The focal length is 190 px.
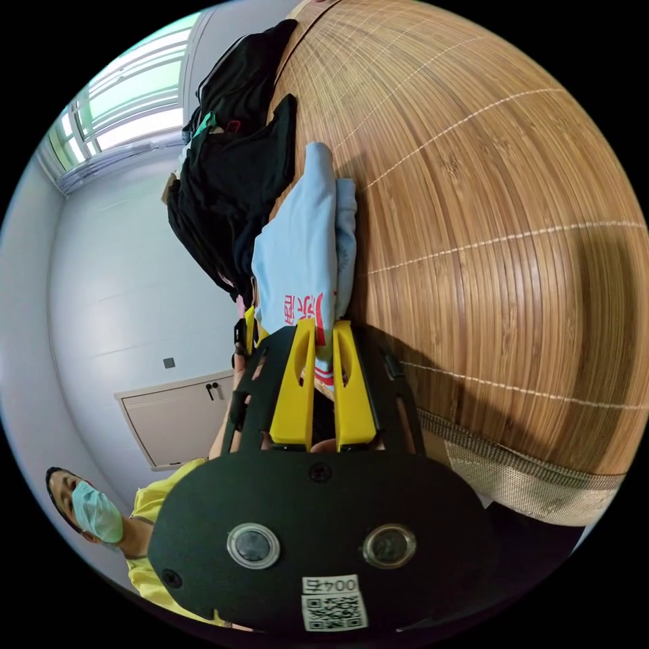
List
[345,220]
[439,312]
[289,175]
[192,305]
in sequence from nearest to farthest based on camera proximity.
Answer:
[439,312]
[345,220]
[289,175]
[192,305]

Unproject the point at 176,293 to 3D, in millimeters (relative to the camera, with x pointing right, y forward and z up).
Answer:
(-1895, 1910, 446)

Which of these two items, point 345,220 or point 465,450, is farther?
point 345,220

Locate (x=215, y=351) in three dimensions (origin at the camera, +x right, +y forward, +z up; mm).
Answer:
(-1423, 2168, -284)

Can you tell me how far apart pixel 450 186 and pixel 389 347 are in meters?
0.145

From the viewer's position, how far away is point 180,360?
6.462 ft

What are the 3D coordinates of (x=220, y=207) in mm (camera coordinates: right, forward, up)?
(-370, 515, 425)

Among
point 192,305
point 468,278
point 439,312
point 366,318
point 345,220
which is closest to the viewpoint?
point 468,278

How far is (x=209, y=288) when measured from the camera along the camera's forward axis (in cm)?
209.3

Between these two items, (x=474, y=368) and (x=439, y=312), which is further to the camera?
(x=439, y=312)

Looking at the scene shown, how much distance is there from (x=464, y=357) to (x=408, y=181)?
142mm

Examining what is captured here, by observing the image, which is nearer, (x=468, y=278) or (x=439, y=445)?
(x=468, y=278)

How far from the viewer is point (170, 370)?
6.262ft

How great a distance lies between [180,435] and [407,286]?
3.175 meters

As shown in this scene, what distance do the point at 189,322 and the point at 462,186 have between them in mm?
2646

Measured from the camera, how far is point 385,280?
0.551ft

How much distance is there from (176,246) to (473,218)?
2.868m

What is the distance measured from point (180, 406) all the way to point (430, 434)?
2905 mm

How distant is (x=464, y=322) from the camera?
0.105 m

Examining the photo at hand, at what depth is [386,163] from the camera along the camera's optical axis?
12.8 cm

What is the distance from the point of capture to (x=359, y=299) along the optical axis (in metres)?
0.207

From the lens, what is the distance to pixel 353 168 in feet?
0.546

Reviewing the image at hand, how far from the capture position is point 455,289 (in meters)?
0.107
